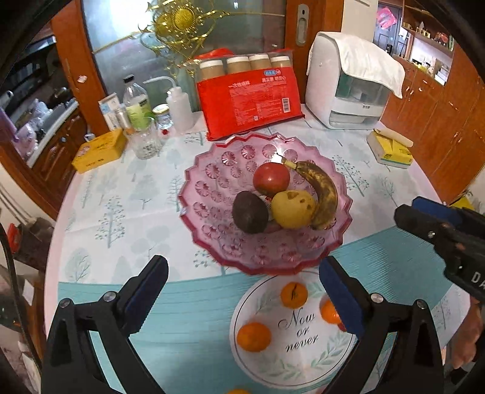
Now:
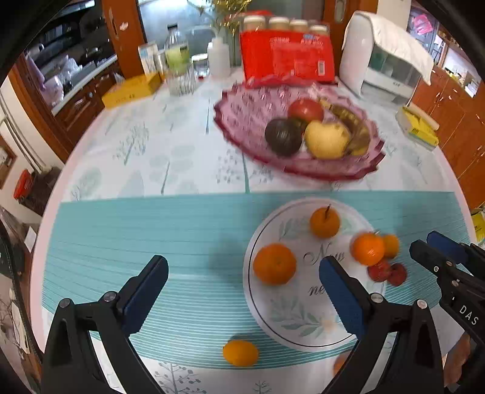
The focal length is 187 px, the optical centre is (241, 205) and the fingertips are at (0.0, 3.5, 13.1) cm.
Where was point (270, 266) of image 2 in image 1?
[250, 338]
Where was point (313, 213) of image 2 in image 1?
[283, 289]
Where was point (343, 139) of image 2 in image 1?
[309, 211]
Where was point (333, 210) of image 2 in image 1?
[301, 285]
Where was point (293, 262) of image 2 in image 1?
[269, 334]
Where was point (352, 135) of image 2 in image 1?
[319, 201]
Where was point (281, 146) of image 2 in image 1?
[248, 228]
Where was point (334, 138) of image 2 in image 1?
[300, 212]
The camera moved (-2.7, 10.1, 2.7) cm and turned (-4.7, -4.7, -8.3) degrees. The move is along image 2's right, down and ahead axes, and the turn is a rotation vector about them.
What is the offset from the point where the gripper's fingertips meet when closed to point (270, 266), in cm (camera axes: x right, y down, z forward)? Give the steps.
Same point in image 1: (250, 338)
Lens distortion: too large to triangulate
Depth ≈ 18.0 cm
Right of the camera ≈ 2.9 cm
Down from the camera ≈ 6.2 cm
Offset = (right, down, depth) - fingertips = (2.9, 6.2, 18.0) - (0.0, 3.5, 13.1) = (2.9, 2.7, 4.9) cm
Would closing now pinch that exact spot? no
